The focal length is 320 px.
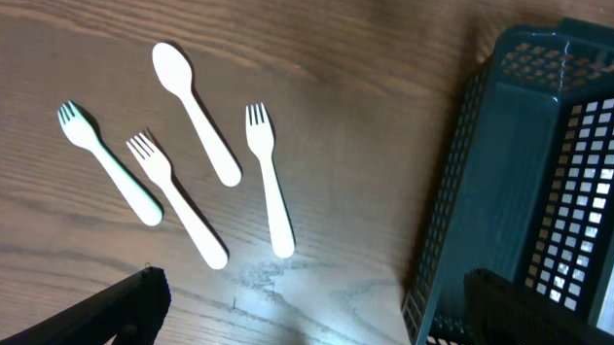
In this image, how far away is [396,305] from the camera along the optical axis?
0.328 meters

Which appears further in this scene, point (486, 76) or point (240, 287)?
point (240, 287)

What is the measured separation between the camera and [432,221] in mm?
306

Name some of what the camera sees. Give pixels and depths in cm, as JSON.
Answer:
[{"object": "white spoon", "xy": [197, 115], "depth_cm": 32.7}]

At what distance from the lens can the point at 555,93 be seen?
12.26 inches

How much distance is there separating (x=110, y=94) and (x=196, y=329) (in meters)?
0.265

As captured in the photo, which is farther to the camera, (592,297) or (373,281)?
(373,281)

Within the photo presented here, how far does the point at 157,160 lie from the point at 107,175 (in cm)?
5.7

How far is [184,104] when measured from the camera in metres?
0.327

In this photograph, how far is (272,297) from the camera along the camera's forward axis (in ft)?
1.089

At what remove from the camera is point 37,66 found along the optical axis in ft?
1.097

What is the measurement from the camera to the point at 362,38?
32.4cm

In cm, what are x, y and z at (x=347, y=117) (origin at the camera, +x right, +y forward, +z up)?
(4.2, 32.6, 5.7)

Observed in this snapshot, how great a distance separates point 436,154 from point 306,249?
0.167 meters

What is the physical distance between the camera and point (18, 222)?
339 millimetres

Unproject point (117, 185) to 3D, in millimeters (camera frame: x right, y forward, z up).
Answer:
(-199, 331, -13)

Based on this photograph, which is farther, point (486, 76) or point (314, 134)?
point (314, 134)

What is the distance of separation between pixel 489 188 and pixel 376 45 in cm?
18.8
